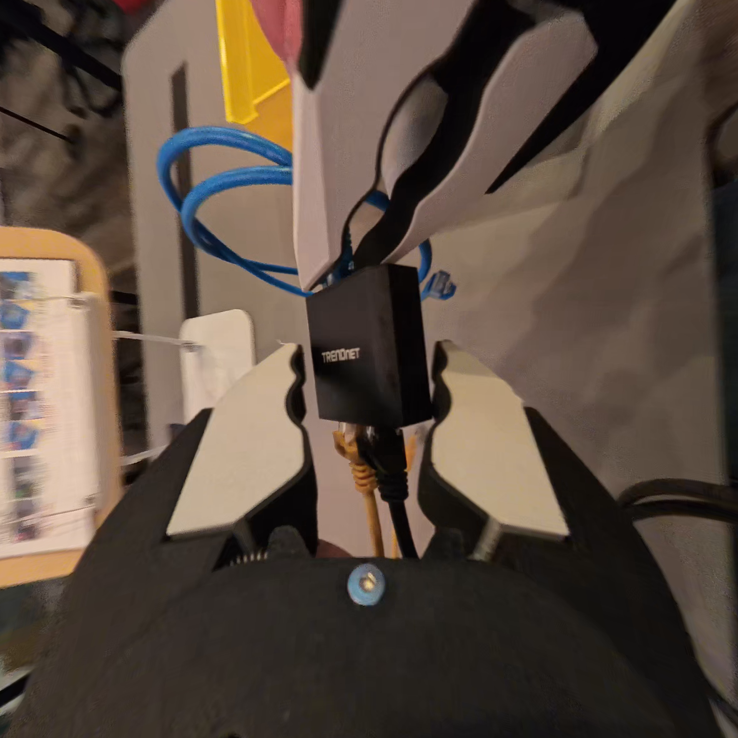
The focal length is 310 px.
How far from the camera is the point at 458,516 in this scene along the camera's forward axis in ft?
0.218

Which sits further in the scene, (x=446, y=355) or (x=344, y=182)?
(x=446, y=355)

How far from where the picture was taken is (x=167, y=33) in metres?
0.503

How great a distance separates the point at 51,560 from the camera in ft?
0.995

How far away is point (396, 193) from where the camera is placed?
107 millimetres

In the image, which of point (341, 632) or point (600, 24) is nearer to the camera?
point (341, 632)

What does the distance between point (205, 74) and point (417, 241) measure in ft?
1.919

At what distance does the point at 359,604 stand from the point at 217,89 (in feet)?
2.077

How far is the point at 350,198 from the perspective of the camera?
0.295 feet

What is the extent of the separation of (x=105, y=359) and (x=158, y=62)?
551mm

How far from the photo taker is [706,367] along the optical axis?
20.9cm

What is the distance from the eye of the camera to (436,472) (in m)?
0.071

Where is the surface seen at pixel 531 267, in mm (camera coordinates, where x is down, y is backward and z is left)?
(-85, -259, -136)

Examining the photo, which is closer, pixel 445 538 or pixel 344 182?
pixel 445 538

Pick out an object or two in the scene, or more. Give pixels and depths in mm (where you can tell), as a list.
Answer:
- black cord (393, 475)
- black switch (369, 343): 99 mm
- yellow cord (361, 471)

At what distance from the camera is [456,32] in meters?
0.068

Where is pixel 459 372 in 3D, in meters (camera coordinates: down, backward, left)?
(0.001, -0.105, -0.031)

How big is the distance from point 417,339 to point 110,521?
8.8 cm
